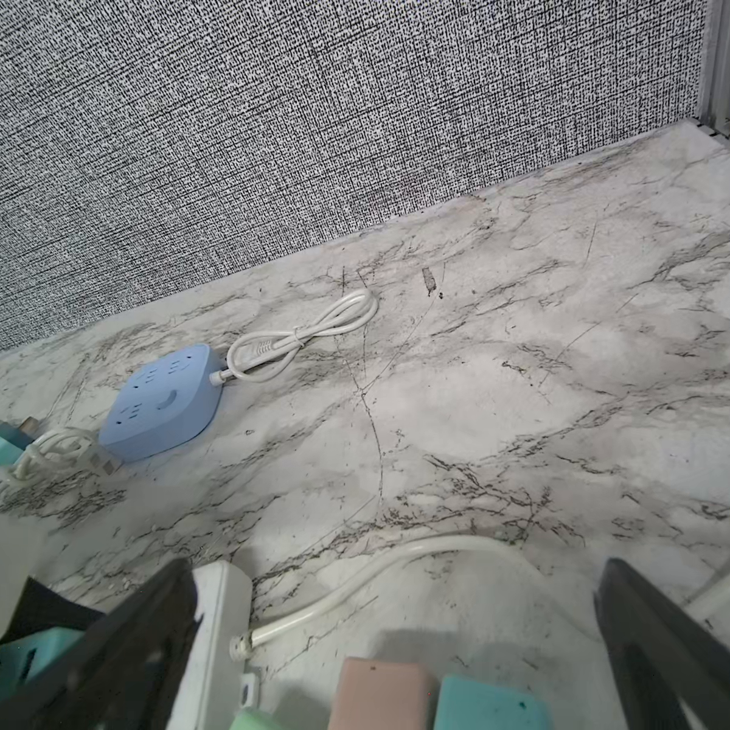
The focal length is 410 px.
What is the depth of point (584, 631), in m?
0.179
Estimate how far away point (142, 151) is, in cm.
48.5
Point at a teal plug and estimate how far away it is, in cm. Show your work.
Position in the image: (490, 703)
Edge pixels: (437, 702), (544, 702)
Apparent size = 544 - 437 = 107 px
Physical size ≈ 4.1 cm
Distance from the camera = focal length * physical size / apparent size = 410 * 4.1 / 107 = 15.7 cm
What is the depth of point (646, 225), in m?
0.351
